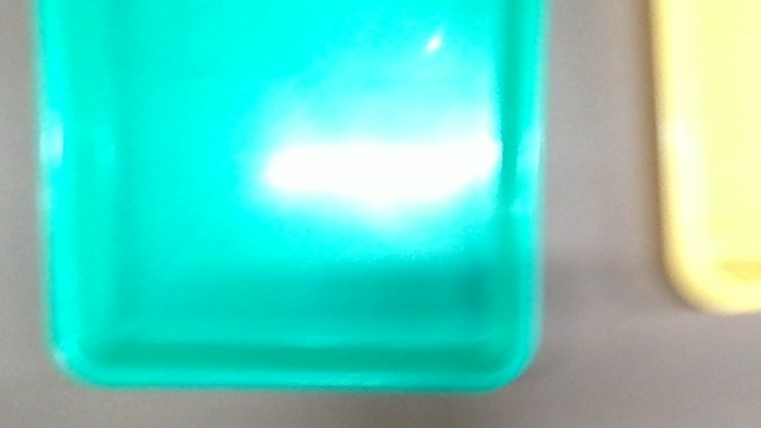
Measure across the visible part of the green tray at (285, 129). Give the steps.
Real size ~ 25.5 cm
Edge pixels: (39, 138), (540, 138)
Apparent size = 540 - 39 = 501 px
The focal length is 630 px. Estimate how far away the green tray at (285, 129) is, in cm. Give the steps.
Depth = focal length * real size / apparent size = 630 * 25.5 / 501 = 32.1 cm
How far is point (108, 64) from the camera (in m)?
0.332
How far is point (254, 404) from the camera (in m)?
0.354
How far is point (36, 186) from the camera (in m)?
0.338
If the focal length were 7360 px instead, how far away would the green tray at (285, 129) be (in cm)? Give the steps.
Depth = focal length * real size / apparent size = 7360 * 25.5 / 501 = 374.6 cm
